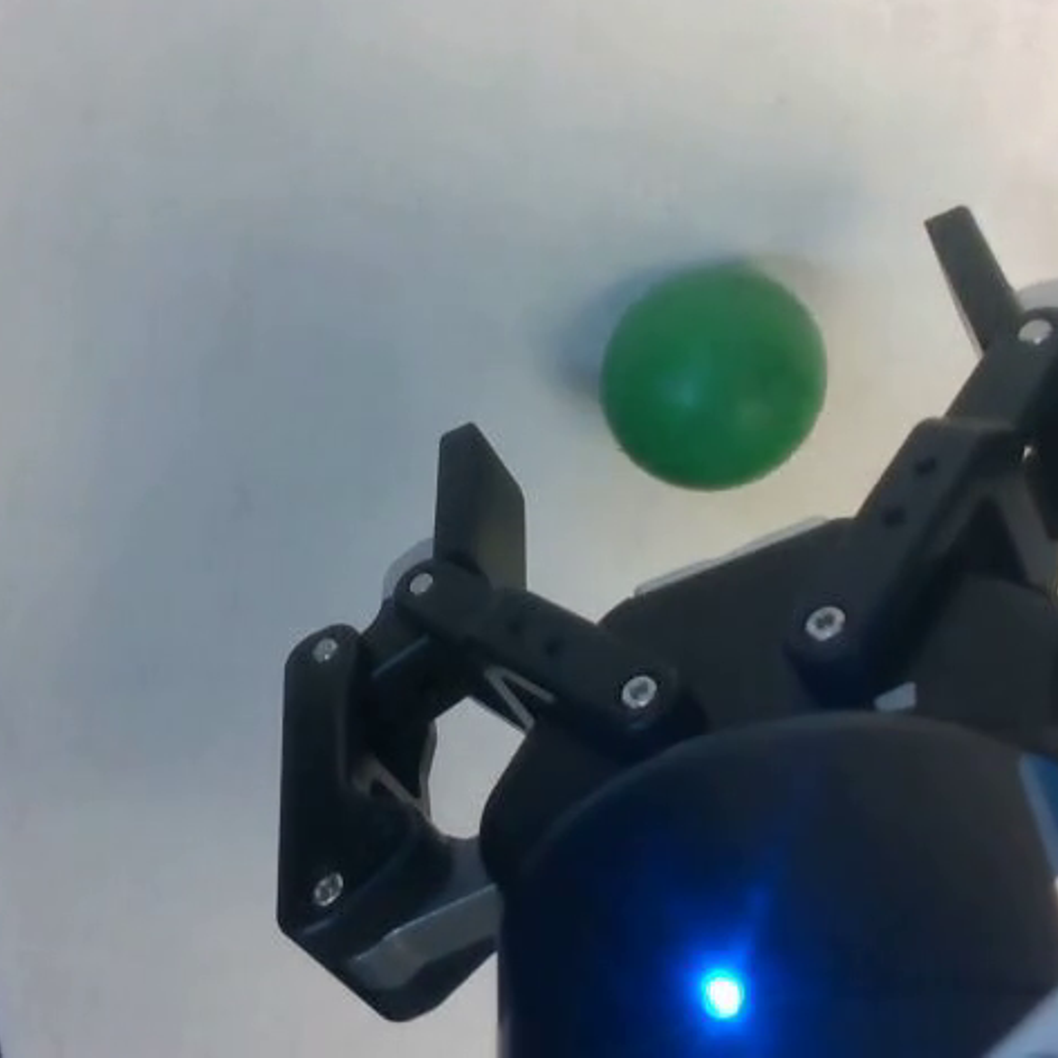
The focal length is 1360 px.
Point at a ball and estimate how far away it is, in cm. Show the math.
Location: (713, 377)
Opposite edges: (631, 458), (794, 295)
Span in the image = sqrt((794 - 631)**2 + (458 - 295)**2) = 231 px
True span ~ 4.4 cm
Depth = focal length * true span / span in the image = 1360 * 4.4 / 231 = 25.9 cm
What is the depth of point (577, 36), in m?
0.250
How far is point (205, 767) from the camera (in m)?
0.383
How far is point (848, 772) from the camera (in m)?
0.116
